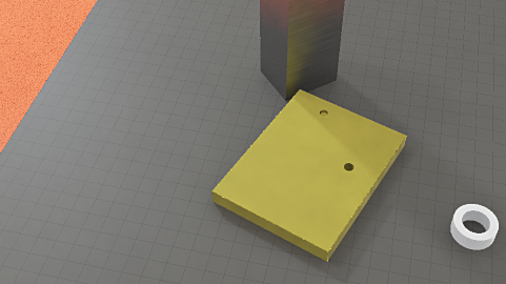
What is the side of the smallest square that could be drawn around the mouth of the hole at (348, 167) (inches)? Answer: 0.5 inches
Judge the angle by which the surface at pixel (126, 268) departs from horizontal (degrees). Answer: 0 deg
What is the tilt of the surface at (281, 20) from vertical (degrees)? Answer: 0 deg
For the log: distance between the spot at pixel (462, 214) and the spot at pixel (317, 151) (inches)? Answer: 7.4 inches
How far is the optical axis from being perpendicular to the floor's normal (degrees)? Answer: 48 deg
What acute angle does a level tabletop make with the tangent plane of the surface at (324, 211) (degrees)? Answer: 0 deg
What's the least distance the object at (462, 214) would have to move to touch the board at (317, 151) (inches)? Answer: 3.8 inches
